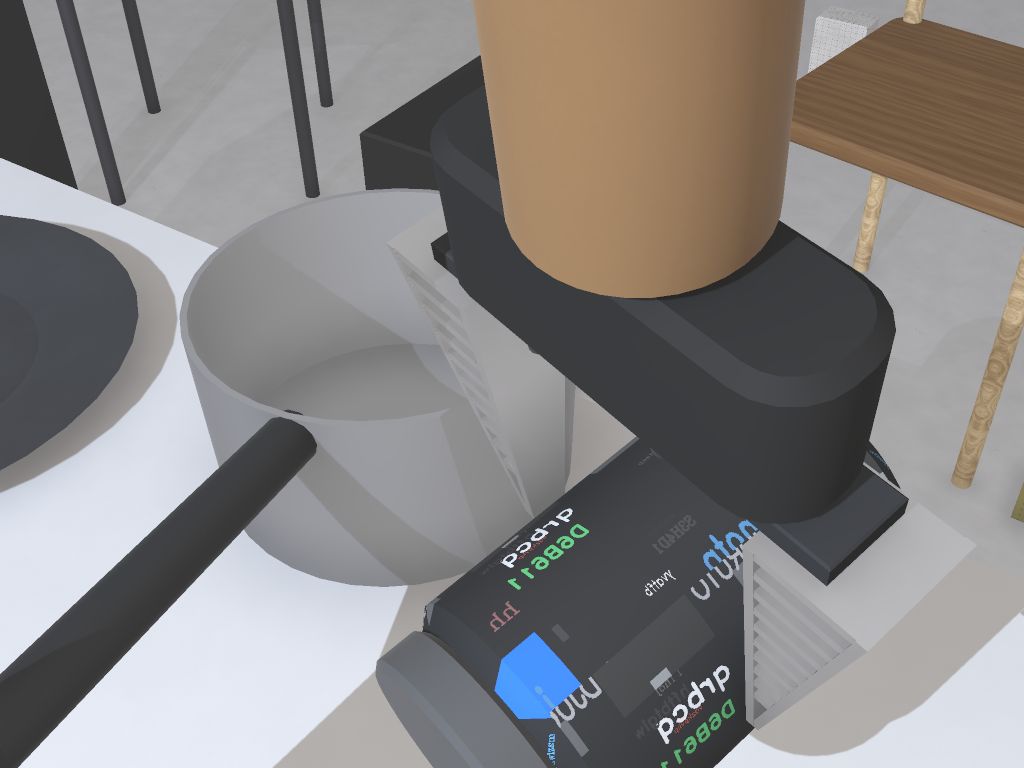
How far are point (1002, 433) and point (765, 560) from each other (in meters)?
1.721

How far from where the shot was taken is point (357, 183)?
7.762 feet

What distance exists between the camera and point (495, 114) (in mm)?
169

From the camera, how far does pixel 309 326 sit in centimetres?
59.9

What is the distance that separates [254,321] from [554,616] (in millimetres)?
335

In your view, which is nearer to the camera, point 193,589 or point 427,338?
point 193,589

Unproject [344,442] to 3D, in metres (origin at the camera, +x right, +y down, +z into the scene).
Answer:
(-0.063, 0.022, 0.449)

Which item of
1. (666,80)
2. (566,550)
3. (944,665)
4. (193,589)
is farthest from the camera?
(193,589)

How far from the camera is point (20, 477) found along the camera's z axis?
0.560 m

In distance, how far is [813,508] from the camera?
0.643 feet

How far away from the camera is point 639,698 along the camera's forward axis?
268mm

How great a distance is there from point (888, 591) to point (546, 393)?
0.362 feet

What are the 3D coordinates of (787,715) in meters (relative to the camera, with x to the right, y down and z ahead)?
(0.105, 0.127, 0.454)

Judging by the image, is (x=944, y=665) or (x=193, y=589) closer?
(x=944, y=665)

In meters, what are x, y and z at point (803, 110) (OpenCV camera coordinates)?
(0.393, -0.369, 1.600)

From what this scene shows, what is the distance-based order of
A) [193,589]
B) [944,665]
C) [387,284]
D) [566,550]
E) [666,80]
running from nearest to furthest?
[666,80]
[566,550]
[944,665]
[193,589]
[387,284]

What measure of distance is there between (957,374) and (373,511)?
1606 millimetres

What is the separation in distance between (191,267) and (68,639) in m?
0.383

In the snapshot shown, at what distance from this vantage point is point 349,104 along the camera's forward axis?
262.4 centimetres

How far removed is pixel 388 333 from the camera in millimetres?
621

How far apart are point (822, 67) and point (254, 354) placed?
4.367ft

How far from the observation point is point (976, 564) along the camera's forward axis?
1.671 ft
